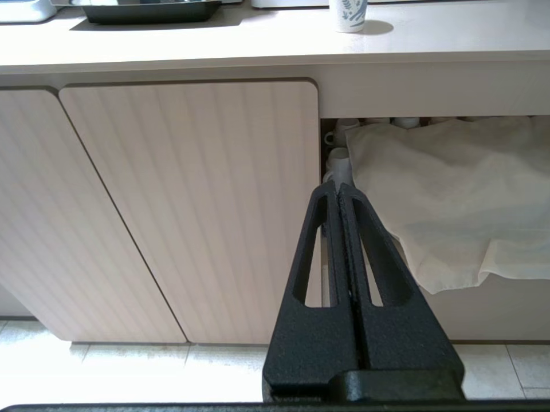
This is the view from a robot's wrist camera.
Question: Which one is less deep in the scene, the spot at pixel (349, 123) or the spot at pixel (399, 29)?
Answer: The spot at pixel (399, 29).

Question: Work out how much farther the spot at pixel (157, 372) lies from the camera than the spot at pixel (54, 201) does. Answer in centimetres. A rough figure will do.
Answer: 35 centimeters.

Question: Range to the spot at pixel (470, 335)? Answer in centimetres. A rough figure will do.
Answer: 103 centimeters.

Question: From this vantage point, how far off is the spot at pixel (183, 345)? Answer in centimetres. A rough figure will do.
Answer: 118 centimeters.

